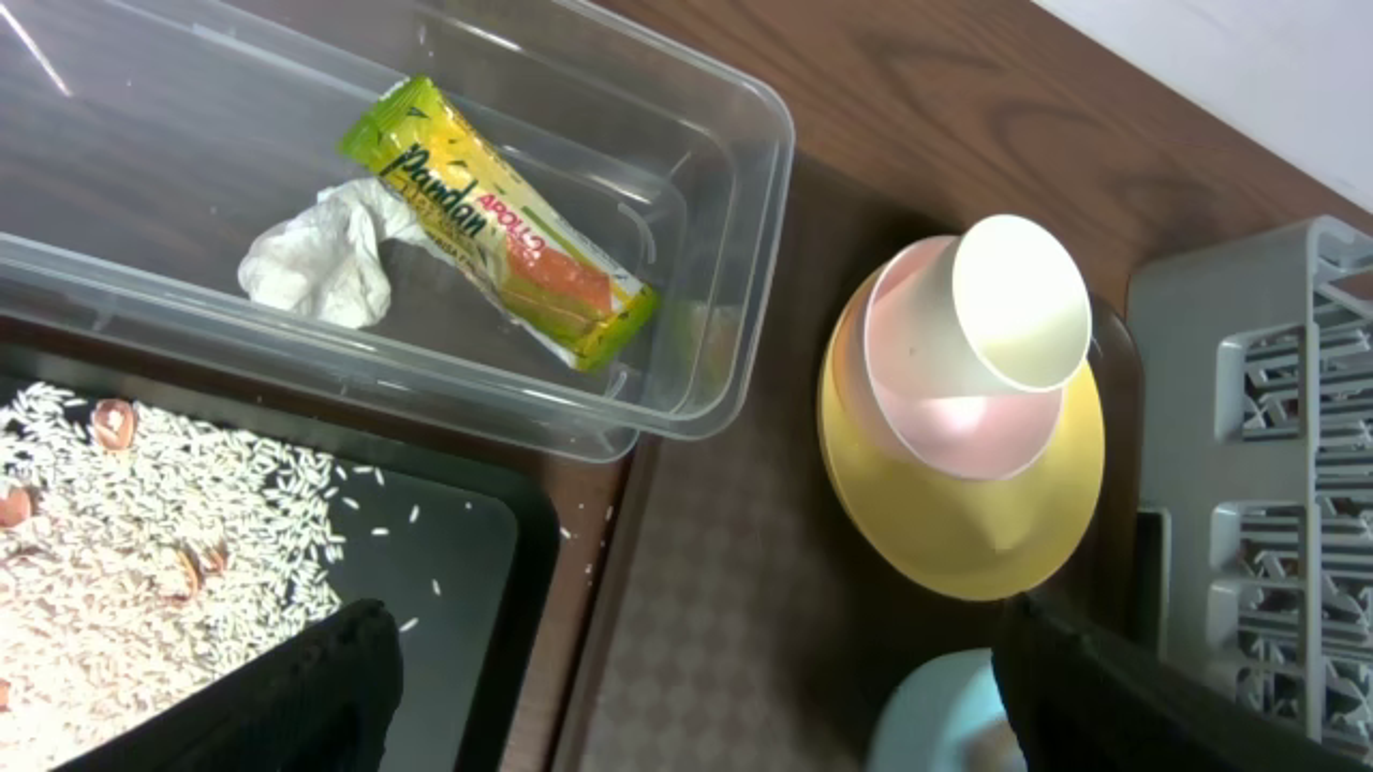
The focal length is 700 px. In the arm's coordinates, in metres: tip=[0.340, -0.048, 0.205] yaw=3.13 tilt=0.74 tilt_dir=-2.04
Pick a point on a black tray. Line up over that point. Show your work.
Black tray: pixel (464, 560)
Where the gripper would land: (493, 557)
Gap right in the image ≈ -0.011 m
Gap up in the image ≈ -0.001 m
Image right, in the arm's axes = (cos(yaw), sin(yaw)) = (cos(3.13), sin(3.13)) = (-1.000, 0.012)
Image up, in the arm's axes = (-sin(yaw), cos(yaw)) = (-0.012, -1.000)
Move = gap right · image right + gap up · image up = -0.011 · (-1.000, 0.012) + (-0.001) · (-0.012, -1.000) = (0.011, 0.001) m
New position = tip + move = (0.340, -0.048) + (0.011, 0.001) = (0.351, -0.047) m
Distance to move = √(0.011² + 0.001²) = 0.011 m
Lined up to begin with (within 0.02 m)? 0.011 < 0.02, so yes
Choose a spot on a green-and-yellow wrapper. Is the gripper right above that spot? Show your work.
Green-and-yellow wrapper: pixel (494, 226)
Where the gripper would land: (493, 557)
Gap right in the image ≈ -0.011 m
Gap up in the image ≈ 0.136 m
Image right, in the arm's axes = (cos(yaw), sin(yaw)) = (cos(3.13), sin(3.13)) = (-1.000, 0.012)
Image up, in the arm's axes = (-sin(yaw), cos(yaw)) = (-0.012, -1.000)
Move = gap right · image right + gap up · image up = -0.011 · (-1.000, 0.012) + 0.136 · (-0.012, -1.000) = (0.009, -0.136) m
New position = tip + move = (0.340, -0.048) + (0.009, -0.136) = (0.349, -0.184) m
Distance to move = √(0.009² + (-0.136)²) = 0.136 m
Lined up (within 0.02 m)? 0.136 ≥ 0.02, so no
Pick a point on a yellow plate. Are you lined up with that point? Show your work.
Yellow plate: pixel (968, 535)
Where the gripper would land: (493, 557)
Gap right in the image ≈ 0.242 m
Gap up in the image ≈ 0.011 m
Image right, in the arm's axes = (cos(yaw), sin(yaw)) = (cos(3.13), sin(3.13)) = (-1.000, 0.012)
Image up, in the arm's axes = (-sin(yaw), cos(yaw)) = (-0.012, -1.000)
Move = gap right · image right + gap up · image up = 0.242 · (-1.000, 0.012) + 0.011 · (-0.012, -1.000) = (-0.242, -0.008) m
New position = tip + move = (0.340, -0.048) + (-0.242, -0.008) = (0.098, -0.056) m
Distance to move = √((-0.242)² + (-0.008)²) = 0.242 m
Lined up (within 0.02 m)? 0.242 ≥ 0.02, so no
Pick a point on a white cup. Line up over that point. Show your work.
White cup: pixel (1020, 301)
Where the gripper would land: (493, 557)
Gap right in the image ≈ 0.208 m
Gap up in the image ≈ 0.113 m
Image right, in the arm's axes = (cos(yaw), sin(yaw)) = (cos(3.13), sin(3.13)) = (-1.000, 0.012)
Image up, in the arm's axes = (-sin(yaw), cos(yaw)) = (-0.012, -1.000)
Move = gap right · image right + gap up · image up = 0.208 · (-1.000, 0.012) + 0.113 · (-0.012, -1.000) = (-0.209, -0.111) m
New position = tip + move = (0.340, -0.048) + (-0.209, -0.111) = (0.131, -0.159) m
Distance to move = √((-0.209)² + (-0.111)²) = 0.237 m
Lined up to begin with (within 0.02 m)? 0.237 ≥ 0.02, so no
